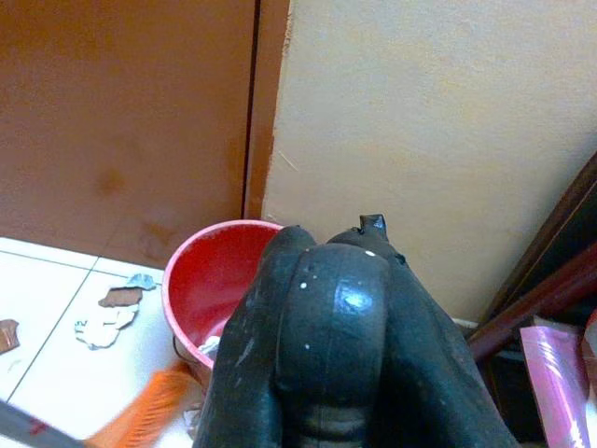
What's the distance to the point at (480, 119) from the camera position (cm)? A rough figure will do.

Roughly 49 cm.

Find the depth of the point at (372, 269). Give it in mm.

Roughly 64 mm.

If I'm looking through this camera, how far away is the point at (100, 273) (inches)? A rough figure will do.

Roughly 34 in.

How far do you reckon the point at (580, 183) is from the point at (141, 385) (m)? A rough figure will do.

Roughly 0.83 m.

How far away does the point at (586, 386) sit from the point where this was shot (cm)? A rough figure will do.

Roughly 51 cm.

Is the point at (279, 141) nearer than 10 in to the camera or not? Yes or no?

No.

